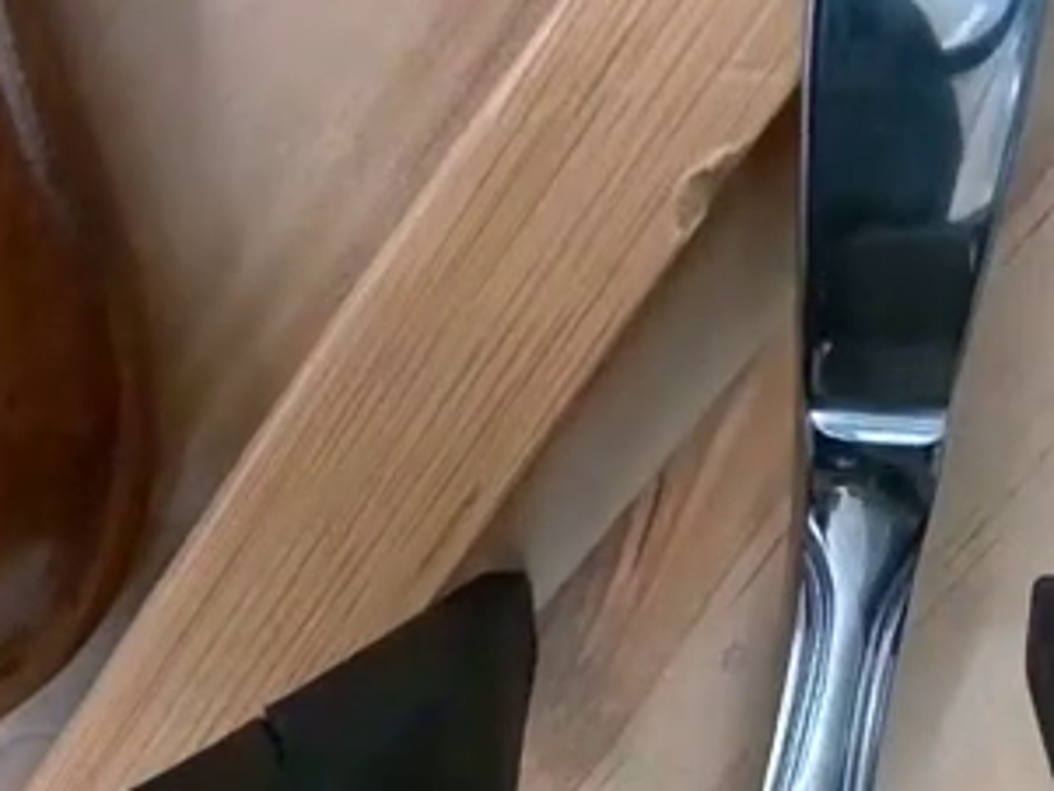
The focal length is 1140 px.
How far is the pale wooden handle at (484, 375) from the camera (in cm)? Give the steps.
Real size ~ 1.9 cm
Edge pixels: (353, 284), (558, 426)
Size in the image = sqrt((558 - 353)**2 + (426 - 284)**2) = 249 px
Depth = focal length * real size / size in the image = 1140 * 1.9 / 249 = 8.7 cm
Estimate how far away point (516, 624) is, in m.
0.10
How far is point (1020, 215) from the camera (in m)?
0.10
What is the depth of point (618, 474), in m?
0.10
